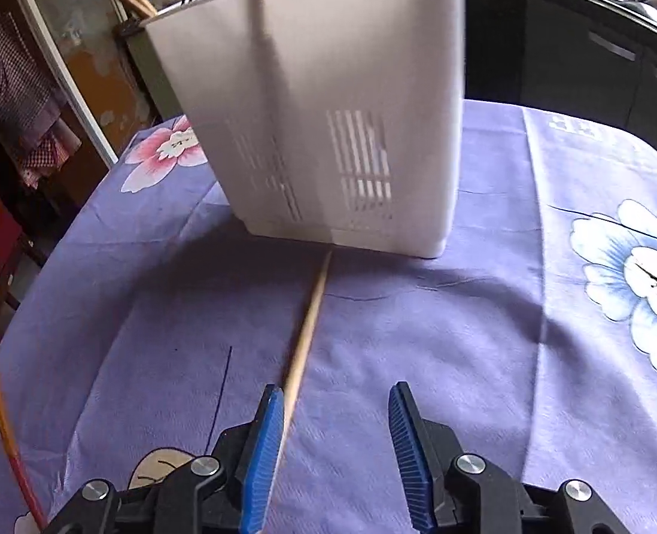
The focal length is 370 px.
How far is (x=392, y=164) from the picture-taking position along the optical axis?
16.3 cm

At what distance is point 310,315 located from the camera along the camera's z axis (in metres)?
0.200

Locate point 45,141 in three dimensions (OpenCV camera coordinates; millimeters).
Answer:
(-1010, -486, 981)

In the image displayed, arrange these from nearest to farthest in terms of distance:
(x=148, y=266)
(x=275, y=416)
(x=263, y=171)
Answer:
(x=275, y=416) < (x=263, y=171) < (x=148, y=266)

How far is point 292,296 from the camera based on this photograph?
0.698ft

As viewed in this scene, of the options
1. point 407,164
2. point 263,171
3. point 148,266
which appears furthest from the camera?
point 148,266

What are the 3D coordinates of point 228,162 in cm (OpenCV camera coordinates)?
(-5.6, -6.0, 19.8)

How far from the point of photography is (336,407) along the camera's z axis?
6.56 inches

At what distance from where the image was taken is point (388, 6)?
0.103 metres

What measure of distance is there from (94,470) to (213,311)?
0.127 meters

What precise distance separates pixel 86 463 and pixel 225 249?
0.560 ft

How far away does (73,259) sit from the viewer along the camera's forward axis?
0.960ft

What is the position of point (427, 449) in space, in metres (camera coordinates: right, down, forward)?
(0.024, 0.044, 0.080)

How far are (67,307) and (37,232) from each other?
7.559 feet

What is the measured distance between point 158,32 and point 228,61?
3.9 cm

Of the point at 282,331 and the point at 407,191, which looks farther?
the point at 282,331

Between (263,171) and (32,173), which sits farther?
(32,173)

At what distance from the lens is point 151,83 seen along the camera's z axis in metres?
1.479

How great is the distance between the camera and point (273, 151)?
0.592 ft

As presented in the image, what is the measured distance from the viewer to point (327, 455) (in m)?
0.152

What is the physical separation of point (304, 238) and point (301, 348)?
76 millimetres

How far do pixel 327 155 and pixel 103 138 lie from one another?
126.0cm

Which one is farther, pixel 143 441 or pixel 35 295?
pixel 35 295
